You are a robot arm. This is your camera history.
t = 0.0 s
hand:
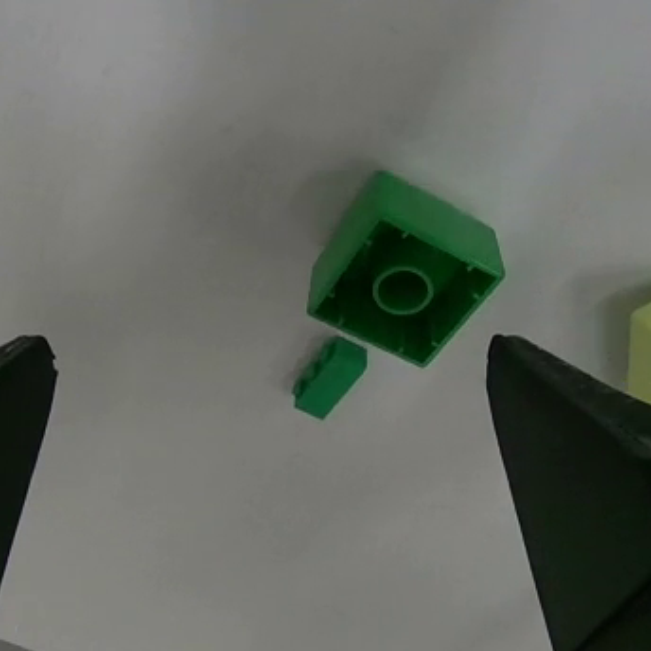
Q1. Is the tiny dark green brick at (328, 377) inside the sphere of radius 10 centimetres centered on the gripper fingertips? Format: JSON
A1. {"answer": true}

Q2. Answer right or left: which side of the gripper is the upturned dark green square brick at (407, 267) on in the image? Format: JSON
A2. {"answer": "right"}

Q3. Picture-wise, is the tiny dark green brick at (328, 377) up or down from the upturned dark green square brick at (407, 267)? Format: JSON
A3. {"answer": "down"}

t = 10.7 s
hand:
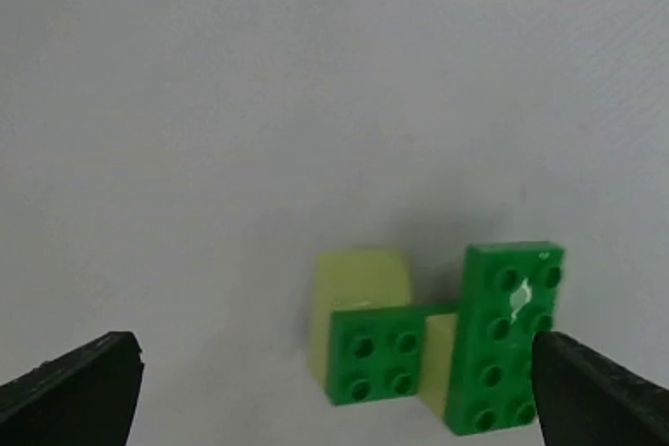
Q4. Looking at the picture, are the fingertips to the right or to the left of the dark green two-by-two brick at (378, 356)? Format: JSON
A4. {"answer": "left"}

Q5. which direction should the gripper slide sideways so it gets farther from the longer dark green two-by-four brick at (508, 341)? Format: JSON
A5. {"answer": "left"}

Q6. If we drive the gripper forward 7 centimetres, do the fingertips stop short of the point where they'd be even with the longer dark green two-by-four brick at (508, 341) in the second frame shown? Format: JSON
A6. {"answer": false}

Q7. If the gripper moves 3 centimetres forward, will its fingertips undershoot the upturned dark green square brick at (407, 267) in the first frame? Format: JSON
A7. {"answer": false}

